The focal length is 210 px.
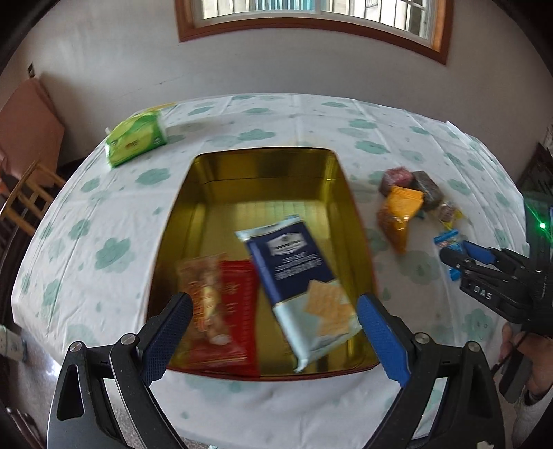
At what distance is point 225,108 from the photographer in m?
0.44

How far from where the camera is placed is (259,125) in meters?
0.38

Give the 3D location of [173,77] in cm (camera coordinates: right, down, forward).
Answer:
(-62.1, -95.8, 92.5)

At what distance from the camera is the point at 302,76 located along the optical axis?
36.41 inches

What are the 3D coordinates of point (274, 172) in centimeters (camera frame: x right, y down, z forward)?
(0.0, -8.2, 27.0)

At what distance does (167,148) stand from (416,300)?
461 millimetres

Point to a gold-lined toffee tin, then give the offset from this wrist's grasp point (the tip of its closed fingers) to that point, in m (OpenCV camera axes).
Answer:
[263,162], offset (-0.015, -0.125, 0.127)

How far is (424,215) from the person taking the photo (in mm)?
242

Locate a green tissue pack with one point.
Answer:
[135, 138]

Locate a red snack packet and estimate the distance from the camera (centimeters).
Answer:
[235, 311], 16.8 centimeters

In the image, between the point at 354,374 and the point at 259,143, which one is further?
the point at 259,143

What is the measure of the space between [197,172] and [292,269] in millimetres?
172

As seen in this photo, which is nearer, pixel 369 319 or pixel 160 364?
pixel 160 364

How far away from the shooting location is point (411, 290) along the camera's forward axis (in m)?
0.19

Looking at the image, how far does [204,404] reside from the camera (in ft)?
0.43

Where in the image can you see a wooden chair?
[28,197]

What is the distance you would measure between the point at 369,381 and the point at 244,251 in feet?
0.58

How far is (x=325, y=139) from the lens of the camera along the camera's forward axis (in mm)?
344

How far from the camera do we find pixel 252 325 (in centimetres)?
16.2

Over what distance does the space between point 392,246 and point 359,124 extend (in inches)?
12.17

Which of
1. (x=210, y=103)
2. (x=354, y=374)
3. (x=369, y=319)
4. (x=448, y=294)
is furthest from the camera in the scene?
(x=210, y=103)

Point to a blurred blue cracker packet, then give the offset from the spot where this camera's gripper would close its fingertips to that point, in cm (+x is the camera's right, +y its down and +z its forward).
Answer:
(297, 276), offset (1.7, -0.3, 2.8)
